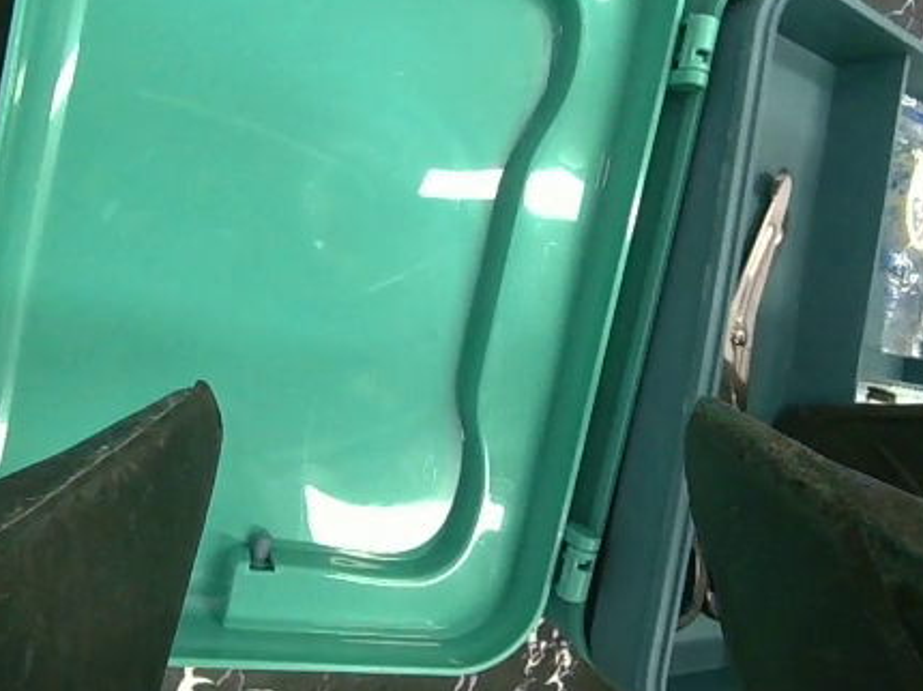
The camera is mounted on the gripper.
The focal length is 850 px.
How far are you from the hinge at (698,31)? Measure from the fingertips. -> 13.7 centimetres.
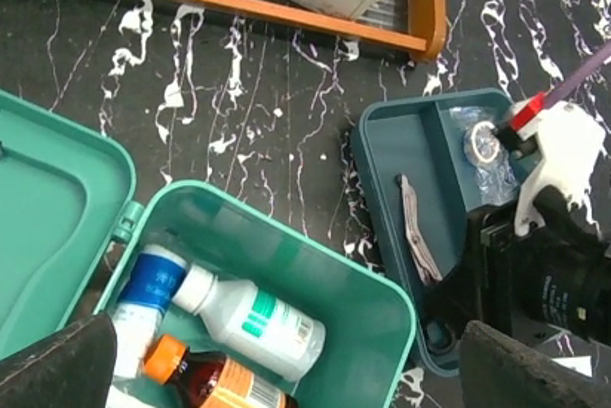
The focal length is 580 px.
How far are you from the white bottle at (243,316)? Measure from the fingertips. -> 21.9 centimetres.
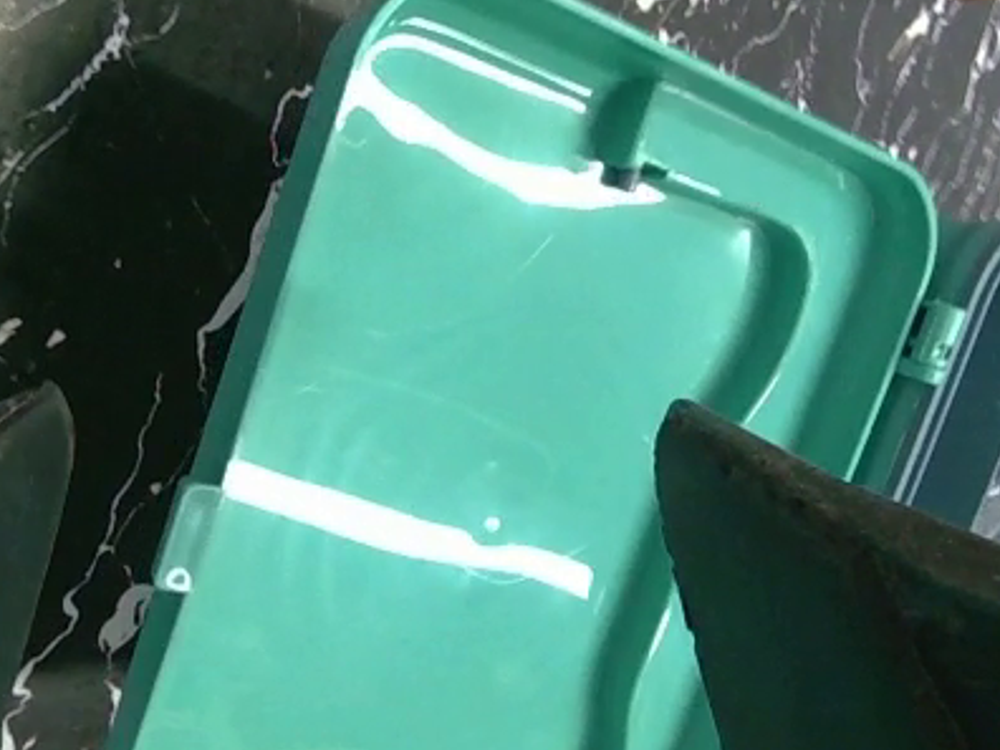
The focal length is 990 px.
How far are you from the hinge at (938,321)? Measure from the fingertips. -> 15.7 centimetres.
